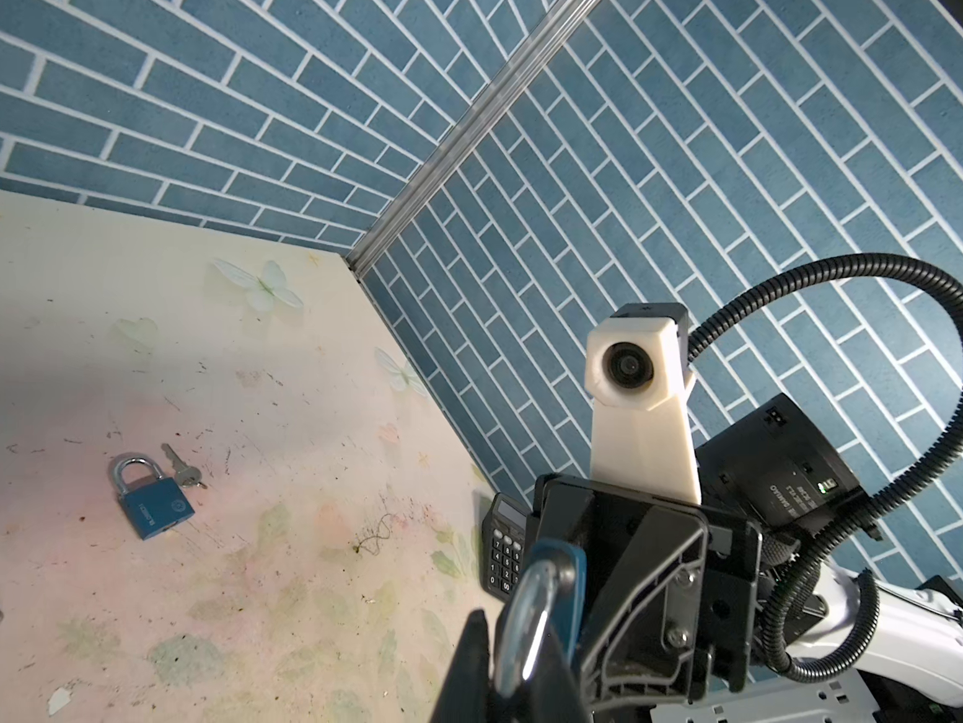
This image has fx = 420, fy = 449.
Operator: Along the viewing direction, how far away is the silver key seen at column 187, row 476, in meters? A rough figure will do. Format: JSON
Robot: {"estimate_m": 0.37}
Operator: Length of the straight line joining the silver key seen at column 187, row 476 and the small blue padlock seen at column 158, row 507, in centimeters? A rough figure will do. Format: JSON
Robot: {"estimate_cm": 4}
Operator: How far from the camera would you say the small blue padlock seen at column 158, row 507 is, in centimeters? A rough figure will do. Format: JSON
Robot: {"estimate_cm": 33}
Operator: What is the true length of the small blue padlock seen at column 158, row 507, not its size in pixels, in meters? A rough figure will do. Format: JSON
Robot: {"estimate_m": 0.07}
